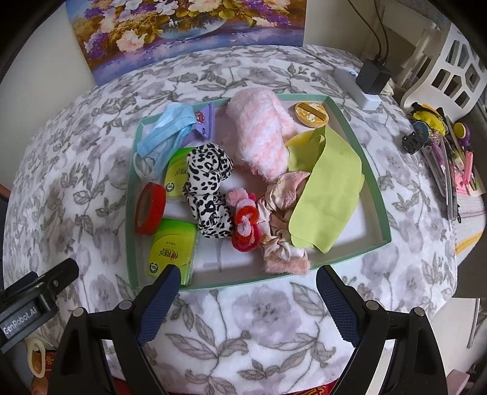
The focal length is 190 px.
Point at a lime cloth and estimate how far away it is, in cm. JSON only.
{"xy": [329, 185], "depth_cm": 16.1}
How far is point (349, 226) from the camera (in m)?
0.203
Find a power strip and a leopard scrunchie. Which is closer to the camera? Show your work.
Power strip: pixel (358, 88), depth: about 25.1 cm
Leopard scrunchie: pixel (210, 182), depth: about 15.2 cm
Compare the depths: 15.2 < 25.1
Closer to the camera: leopard scrunchie
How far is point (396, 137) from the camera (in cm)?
25.1
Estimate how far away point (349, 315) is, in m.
0.067
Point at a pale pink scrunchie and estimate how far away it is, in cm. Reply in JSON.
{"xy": [280, 197], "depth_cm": 16.6}
